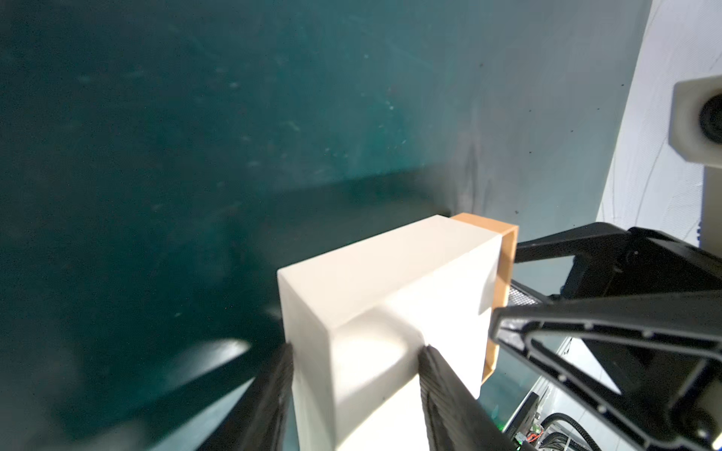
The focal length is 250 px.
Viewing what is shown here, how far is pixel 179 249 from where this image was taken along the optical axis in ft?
0.226

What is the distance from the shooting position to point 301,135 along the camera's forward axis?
0.082 metres

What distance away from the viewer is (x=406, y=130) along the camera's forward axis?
0.359 feet

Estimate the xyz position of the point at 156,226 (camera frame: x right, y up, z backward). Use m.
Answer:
(-0.051, -0.002, -0.065)

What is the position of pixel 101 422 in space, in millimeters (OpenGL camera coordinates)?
(-68, -51, -67)

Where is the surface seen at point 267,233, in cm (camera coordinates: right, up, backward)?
(-2.9, -0.5, -8.3)

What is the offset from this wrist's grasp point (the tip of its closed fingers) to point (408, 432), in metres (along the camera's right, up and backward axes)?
(0.020, -0.026, -0.002)

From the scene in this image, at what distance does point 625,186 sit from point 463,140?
473 millimetres

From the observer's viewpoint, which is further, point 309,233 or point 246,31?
point 309,233

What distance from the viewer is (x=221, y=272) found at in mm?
77

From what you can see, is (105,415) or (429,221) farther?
(429,221)

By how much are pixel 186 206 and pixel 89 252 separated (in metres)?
0.021

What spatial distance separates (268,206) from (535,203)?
0.236 meters

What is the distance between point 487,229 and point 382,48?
0.086 m

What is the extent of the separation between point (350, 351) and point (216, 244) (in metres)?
0.048

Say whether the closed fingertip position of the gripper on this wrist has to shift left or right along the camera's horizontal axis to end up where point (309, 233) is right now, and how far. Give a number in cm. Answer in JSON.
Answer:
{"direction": "left", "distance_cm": 1.7}

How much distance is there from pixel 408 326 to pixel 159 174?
81 mm

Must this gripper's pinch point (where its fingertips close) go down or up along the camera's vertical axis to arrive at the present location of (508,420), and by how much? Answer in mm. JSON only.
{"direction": "down", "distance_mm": 221}

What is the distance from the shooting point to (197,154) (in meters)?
0.066

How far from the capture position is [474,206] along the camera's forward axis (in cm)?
16.1

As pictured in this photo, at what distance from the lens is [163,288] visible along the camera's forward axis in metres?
0.069

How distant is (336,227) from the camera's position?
0.324ft

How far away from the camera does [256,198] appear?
78 mm

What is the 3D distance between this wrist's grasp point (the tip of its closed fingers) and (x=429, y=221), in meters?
0.070
